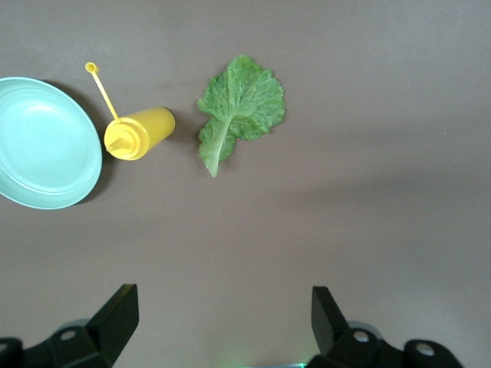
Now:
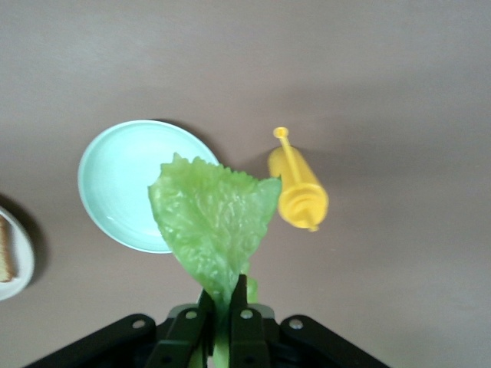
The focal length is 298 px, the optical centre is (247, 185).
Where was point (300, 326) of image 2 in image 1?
on the gripper
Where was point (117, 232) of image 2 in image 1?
[10, 188]
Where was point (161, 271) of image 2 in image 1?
[60, 232]
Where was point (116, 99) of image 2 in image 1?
[1, 61]
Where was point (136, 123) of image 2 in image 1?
[14, 81]
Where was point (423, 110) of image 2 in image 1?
[284, 73]
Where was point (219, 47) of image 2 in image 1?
[89, 14]
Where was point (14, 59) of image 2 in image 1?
out of view
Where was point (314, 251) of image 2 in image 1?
[202, 214]
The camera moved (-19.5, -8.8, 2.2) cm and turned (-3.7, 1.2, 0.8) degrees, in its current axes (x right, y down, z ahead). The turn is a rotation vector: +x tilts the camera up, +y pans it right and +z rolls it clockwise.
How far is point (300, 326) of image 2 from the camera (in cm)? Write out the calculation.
Match in image 1: it moves with the camera, so can't triangulate
Depth: about 10.7 cm
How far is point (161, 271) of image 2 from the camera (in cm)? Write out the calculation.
Match in image 1: (60, 232)
Lens distortion: small
Corrected for the turn = (60, 232) rotated by (3.7, -1.2, -0.8) degrees = (53, 216)
Shift in x = 53 - 161 = -108 px
Pixels from centre = 53 - 247 = -194 px
Depth = (focal length * move right - pixels from centre * move ahead) / shift = (298 * (-19.5) - (-194) * 2.2) / (-108) = (-5811 - (-426.8)) / (-108) = -5384.2 / (-108) = 49.9 cm
